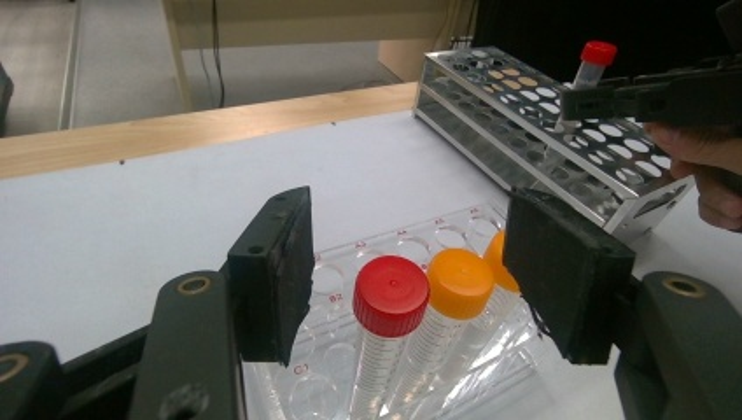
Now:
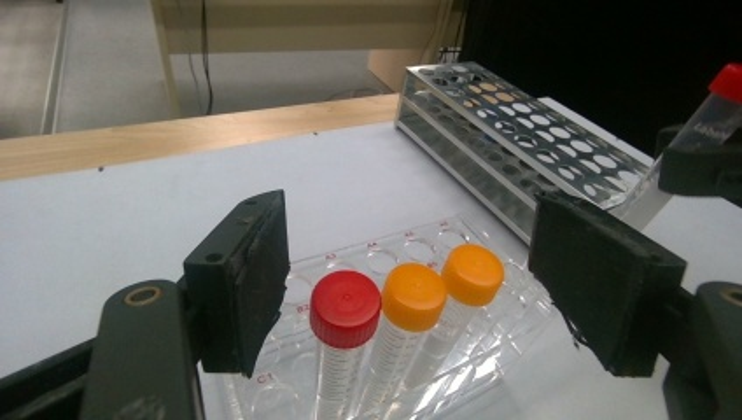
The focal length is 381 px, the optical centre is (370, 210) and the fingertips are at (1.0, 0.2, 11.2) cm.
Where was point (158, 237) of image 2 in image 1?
[181, 229]
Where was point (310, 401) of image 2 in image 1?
[344, 392]
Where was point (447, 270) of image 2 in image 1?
[491, 255]
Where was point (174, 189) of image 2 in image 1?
[194, 181]
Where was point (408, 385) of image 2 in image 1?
[444, 376]
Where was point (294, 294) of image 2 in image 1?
[327, 284]
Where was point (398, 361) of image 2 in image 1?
[439, 351]
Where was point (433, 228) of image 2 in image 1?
[463, 215]
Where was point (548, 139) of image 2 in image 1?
[575, 123]
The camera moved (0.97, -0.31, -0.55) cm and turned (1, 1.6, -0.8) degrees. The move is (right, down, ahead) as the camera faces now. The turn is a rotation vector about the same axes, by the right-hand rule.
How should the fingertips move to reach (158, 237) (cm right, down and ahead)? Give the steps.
Same point in image 1: (181, 229)
Lens distortion: small
With the camera's turn undone = (181, 229) rotated by (-1, -1.6, 0.8) degrees = (167, 233)
Disparity in x = 167 - 158 = 9 px, too small to triangulate
Depth ≈ 27.6 cm
Right of the camera = (x - centre x) × depth / focal length = (158 - 370) × 27.6 / 381 = -15.4 cm
Down from the camera = (y - centre y) × depth / focal length = (237 - 210) × 27.6 / 381 = 2.0 cm
Offset = (right, down, depth) - fingertips = (-15.4, 2.0, 27.6) - (1.0, 0.2, 11.2) = (-16.4, 1.8, 16.4) cm
Would closing now pinch that exact spot? no
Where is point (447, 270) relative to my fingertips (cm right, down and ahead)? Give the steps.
Same point in image 1: (491, 255)
Lens distortion: small
With the camera's turn undone = (491, 255) rotated by (-1, -1.6, 0.8) degrees = (479, 263)
Disparity in x = 479 - 447 = 32 px
Pixels from centre = 479 - 370 = 109 px
Depth = (focal length × move right - pixels from centre × move ahead) / disparity = (381 × 0.97 - 109 × (-0.55)) / 32 = (369.57 - (-59.95)) / 32 = 429.52 / 32 = 13.4 cm
Right of the camera = (x - centre x) × depth / focal length = (447 - 370) × 13.4 / 381 = 2.7 cm
Down from the camera = (y - centre y) × depth / focal length = (270 - 210) × 13.4 / 381 = 2.1 cm
Offset = (right, down, depth) - fingertips = (2.7, 2.1, 13.4) - (1.0, 0.2, 11.2) = (1.7, 1.9, 2.2) cm
Would closing now pinch that exact spot? no
